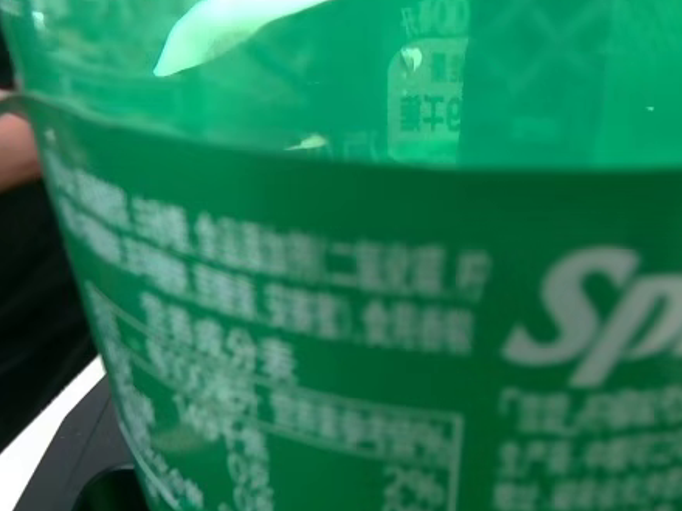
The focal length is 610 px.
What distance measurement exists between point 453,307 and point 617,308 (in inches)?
0.55

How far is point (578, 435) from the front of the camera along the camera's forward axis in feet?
0.180

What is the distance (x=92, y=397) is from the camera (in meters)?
0.072

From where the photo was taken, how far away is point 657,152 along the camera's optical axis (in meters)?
0.049

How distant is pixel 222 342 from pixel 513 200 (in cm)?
2.9

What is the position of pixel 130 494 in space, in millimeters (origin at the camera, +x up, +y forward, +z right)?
(-25, 66, -22)

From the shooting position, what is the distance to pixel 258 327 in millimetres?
56

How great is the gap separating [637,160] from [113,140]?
4.5cm

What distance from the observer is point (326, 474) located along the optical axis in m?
0.059

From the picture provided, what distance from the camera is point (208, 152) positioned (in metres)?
0.052

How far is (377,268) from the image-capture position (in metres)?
0.052

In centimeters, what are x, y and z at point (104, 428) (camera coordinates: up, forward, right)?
(-1.9, 6.9, -2.6)

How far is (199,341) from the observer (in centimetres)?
5.8

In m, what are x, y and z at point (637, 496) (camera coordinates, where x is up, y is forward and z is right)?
(-0.023, 0.057, 0.028)

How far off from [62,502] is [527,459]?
4.6cm

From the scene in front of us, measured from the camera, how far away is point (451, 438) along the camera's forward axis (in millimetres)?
56

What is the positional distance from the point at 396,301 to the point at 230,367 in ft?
0.057
